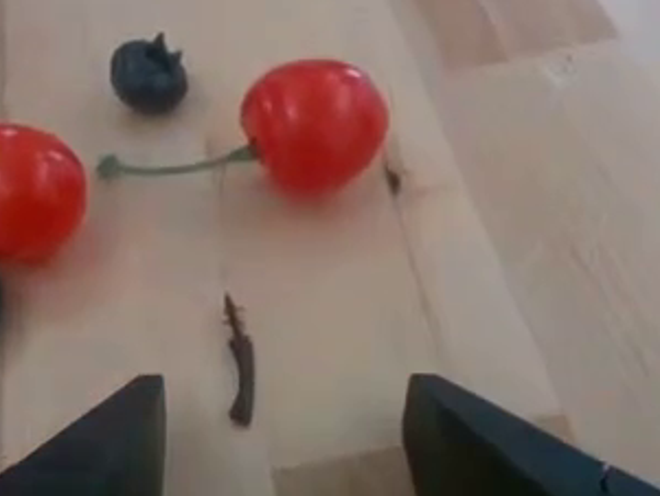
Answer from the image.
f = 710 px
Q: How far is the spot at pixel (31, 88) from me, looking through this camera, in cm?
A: The camera sees the spot at pixel (31, 88) at a depth of 15.0 cm.
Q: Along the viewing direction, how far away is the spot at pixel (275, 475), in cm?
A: In camera coordinates, the spot at pixel (275, 475) has a depth of 10.8 cm.
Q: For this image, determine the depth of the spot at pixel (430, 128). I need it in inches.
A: From the lens, the spot at pixel (430, 128) is about 5.7 in away.
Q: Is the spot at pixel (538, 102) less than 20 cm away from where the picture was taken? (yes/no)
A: Yes
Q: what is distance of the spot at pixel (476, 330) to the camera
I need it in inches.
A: The range from the camera to the spot at pixel (476, 330) is 4.8 in.
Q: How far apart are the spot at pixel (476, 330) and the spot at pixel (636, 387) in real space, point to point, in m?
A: The estimated distance from the spot at pixel (636, 387) to the spot at pixel (476, 330) is 0.026 m.
